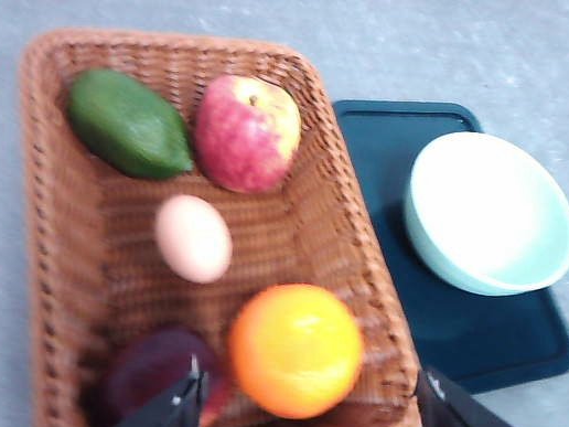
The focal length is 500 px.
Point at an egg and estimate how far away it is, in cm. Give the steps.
Location: (193, 236)
Opposite edges: (179, 195), (208, 282)
Size in pixels = √((208 − 179)² + (282 − 195)²) = 92 px
Actual size ≈ 5.9 cm
Depth = focal length × actual size ÷ size in pixels = 500 × 5.9 ÷ 92 = 32.1 cm
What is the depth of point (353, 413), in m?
0.301
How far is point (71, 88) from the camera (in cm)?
31.6
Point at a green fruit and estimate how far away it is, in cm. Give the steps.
Location: (124, 121)
Opposite edges: (108, 161), (154, 92)
Size in pixels = √((154 − 108)² + (161 − 92)²) = 83 px
Actual size ≈ 5.4 cm
Depth = focal length × actual size ÷ size in pixels = 500 × 5.4 ÷ 83 = 32.5 cm
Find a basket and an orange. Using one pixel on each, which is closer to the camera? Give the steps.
Basket: pixel (102, 287), depth ≈ 30.7 cm
Orange: pixel (296, 342), depth ≈ 27.2 cm
Depths: 27.2 < 30.7
Closer to the camera: orange
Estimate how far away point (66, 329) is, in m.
0.250
